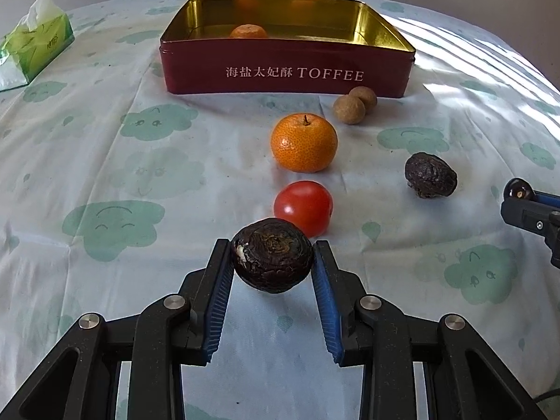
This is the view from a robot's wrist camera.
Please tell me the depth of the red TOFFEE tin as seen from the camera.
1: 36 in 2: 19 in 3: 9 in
3
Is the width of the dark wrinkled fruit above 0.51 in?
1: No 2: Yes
2
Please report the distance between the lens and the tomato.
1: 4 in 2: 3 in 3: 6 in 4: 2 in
3
